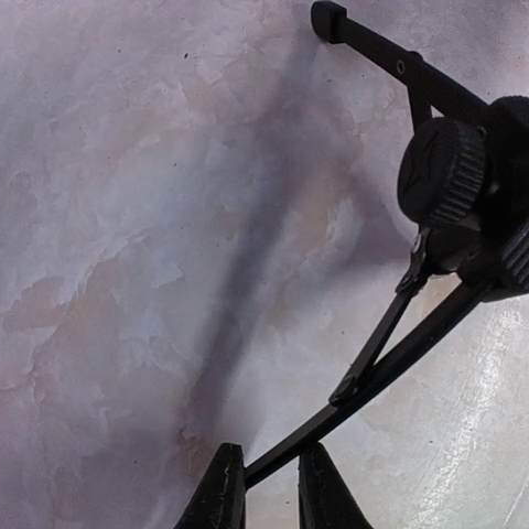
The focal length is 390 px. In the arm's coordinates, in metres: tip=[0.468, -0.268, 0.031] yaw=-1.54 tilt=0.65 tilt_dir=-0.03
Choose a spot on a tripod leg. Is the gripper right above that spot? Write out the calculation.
Tripod leg: pixel (434, 87)
Spot straight below the gripper: (270, 458)
Gap right in the picture ≈ 0.044 m
Gap up in the picture ≈ 0.094 m
Picture right, in the arm's axes = (cos(yaw), sin(yaw)) = (cos(-1.54), sin(-1.54)) = (0.031, -1.000)
Picture up, in the arm's axes = (-sin(yaw), cos(yaw)) = (1.000, 0.031)
Move = gap right · picture right + gap up · picture up = 0.044 · (0.031, -1.000) + 0.094 · (1.000, 0.031) = (0.095, -0.041) m
New position = tip + move = (0.468, -0.268) + (0.095, -0.041) = (0.563, -0.309) m
Distance to move = √(0.095² + (-0.041)²) = 0.103 m
Lined up (within 0.02 m)? 0.103 ≥ 0.02, so no
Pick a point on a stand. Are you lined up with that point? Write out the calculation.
Stand: pixel (508, 190)
Spot straight below the gripper: (270, 458)
Gap right in the picture ≈ 0.042 m
Gap up in the picture ≈ 0.055 m
Picture right, in the arm's axes = (cos(yaw), sin(yaw)) = (cos(-1.54), sin(-1.54)) = (0.031, -1.000)
Picture up, in the arm's axes = (-sin(yaw), cos(yaw)) = (1.000, 0.031)
Move = gap right · picture right + gap up · picture up = 0.042 · (0.031, -1.000) + 0.055 · (1.000, 0.031) = (0.056, -0.040) m
New position = tip + move = (0.468, -0.268) + (0.056, -0.040) = (0.524, -0.308) m
Distance to move = √(0.056² + (-0.040)²) = 0.069 m
Lined up (within 0.02 m)? 0.069 ≥ 0.02, so no
